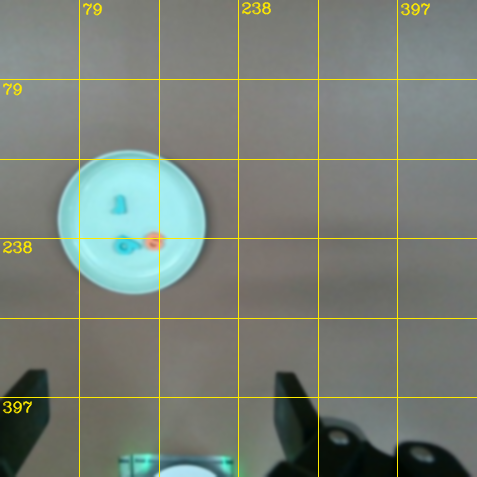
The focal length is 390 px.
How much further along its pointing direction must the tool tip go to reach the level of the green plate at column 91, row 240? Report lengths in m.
About 0.387 m

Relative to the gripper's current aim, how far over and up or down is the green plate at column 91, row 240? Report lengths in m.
Left 0.126 m, then up 0.015 m

